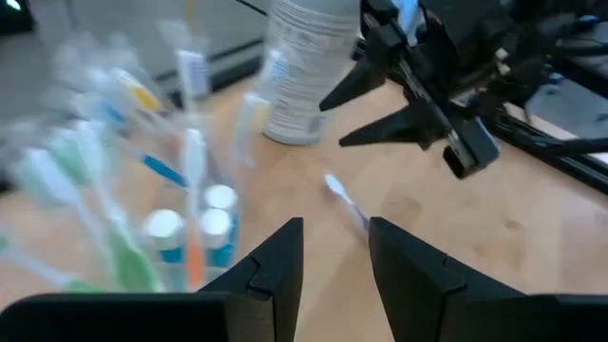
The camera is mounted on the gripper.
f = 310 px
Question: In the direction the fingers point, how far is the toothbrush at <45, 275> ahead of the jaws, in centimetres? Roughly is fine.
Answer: 11 centimetres

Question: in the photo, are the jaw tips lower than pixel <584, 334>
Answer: no

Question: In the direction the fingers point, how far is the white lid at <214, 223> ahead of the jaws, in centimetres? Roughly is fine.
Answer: 10 centimetres

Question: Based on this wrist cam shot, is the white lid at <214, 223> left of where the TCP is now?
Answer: yes

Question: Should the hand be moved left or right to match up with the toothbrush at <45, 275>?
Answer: left

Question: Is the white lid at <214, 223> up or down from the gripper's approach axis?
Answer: down

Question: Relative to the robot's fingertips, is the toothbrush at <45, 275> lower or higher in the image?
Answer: lower

